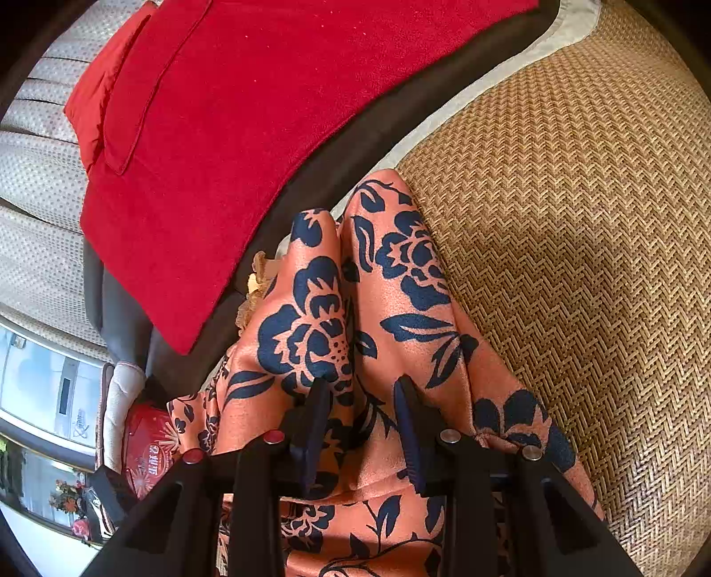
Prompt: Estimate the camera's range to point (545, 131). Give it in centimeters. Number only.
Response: 9.9

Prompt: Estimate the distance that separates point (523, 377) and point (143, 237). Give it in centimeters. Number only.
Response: 47.9

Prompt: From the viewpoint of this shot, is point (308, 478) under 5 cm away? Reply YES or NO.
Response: NO

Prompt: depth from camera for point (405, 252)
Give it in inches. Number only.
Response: 4.8

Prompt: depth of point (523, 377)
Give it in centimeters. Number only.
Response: 8.9

